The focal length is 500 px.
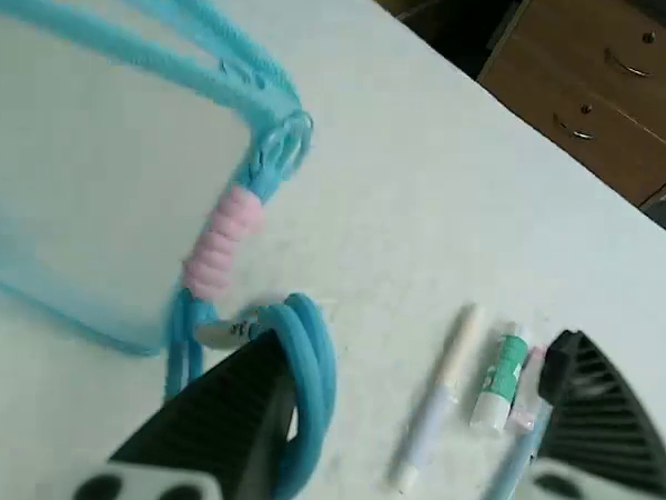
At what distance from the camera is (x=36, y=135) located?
0.338 metres

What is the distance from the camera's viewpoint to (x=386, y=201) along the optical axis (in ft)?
1.284

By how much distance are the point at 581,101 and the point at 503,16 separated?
718 mm

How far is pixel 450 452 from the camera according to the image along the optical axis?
11.93 inches

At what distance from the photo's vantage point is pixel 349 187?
0.388 meters

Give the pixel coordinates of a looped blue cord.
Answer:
(310, 373)

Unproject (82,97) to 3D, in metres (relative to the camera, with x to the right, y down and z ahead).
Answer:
(-0.178, -0.109, 0.363)

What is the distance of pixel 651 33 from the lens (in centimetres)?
97.3

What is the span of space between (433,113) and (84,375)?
34.9 cm

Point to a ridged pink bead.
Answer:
[221,246]

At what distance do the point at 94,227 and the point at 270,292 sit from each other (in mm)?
116

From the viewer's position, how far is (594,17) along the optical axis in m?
1.015

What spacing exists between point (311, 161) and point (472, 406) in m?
0.213

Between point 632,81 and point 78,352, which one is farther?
point 632,81

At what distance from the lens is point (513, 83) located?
1.201 metres

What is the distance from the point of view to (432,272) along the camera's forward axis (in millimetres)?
368

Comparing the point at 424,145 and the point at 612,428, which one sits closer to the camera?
the point at 612,428

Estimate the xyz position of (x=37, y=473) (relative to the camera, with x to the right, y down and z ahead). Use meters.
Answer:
(-0.144, 0.109, 0.247)

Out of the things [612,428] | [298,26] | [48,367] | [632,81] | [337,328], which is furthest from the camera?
[632,81]
